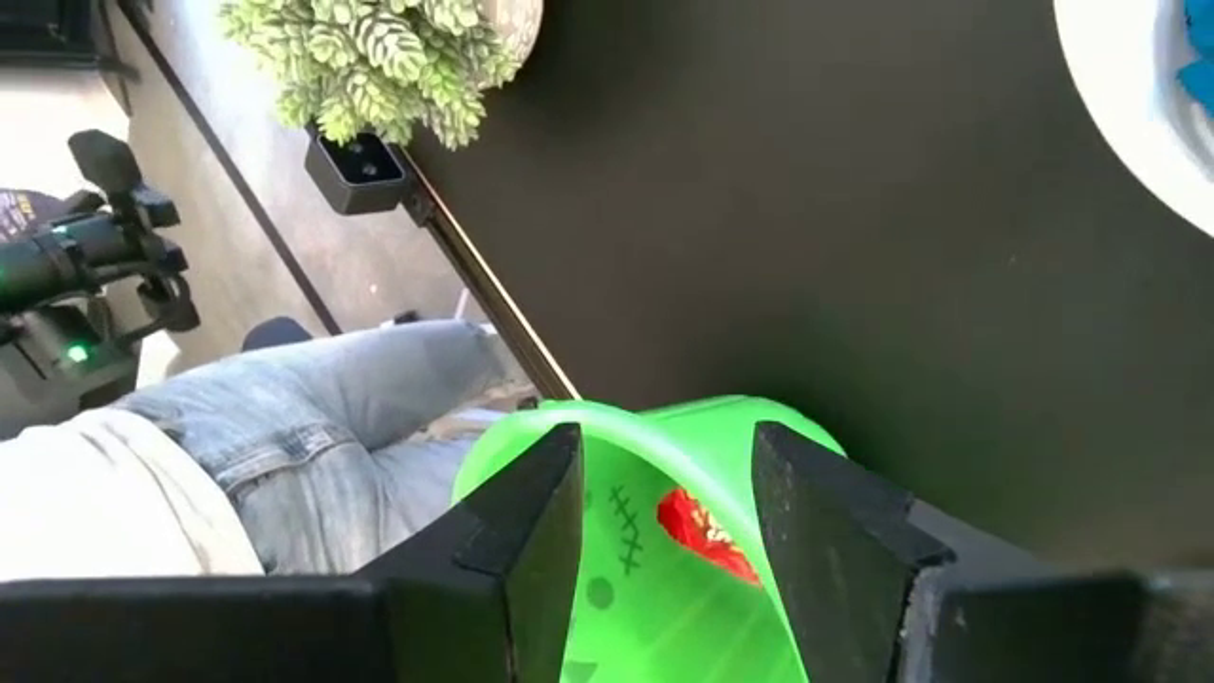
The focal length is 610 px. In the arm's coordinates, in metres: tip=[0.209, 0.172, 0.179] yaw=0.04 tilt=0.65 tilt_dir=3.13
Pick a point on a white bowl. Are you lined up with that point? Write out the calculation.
White bowl: pixel (1127, 50)
Going straight down, the gripper lands at: (918, 270)
Error right in the image ≈ 0.051 m
Error up in the image ≈ 0.071 m
Image right, in the arm's axes = (cos(yaw), sin(yaw)) = (cos(0.04), sin(0.04)) = (0.999, 0.040)
Image up, in the arm's axes = (-sin(yaw), cos(yaw)) = (-0.040, 0.999)
Move = error right × image right + error up × image up = 0.051 × (0.999, 0.040) + 0.071 × (-0.040, 0.999) = (0.048, 0.073) m
Target = tip + move = (0.209, 0.172) + (0.048, 0.073) = (0.257, 0.245) m
Length of the move = √(0.048² + 0.073²) = 0.087 m
Lined up (within 0.02 m)? 0.087 ≥ 0.02, so no
